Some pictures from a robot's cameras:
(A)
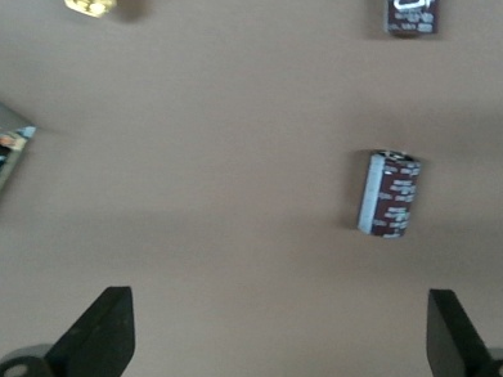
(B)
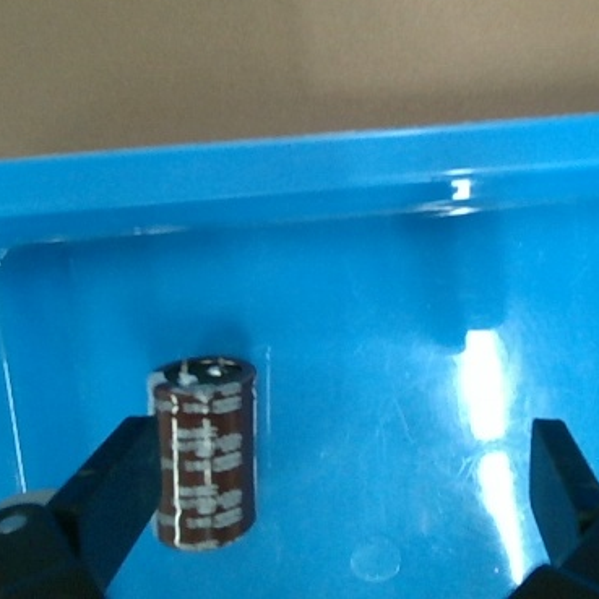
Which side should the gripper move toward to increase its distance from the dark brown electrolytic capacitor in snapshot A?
left
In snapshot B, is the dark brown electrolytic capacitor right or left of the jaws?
left
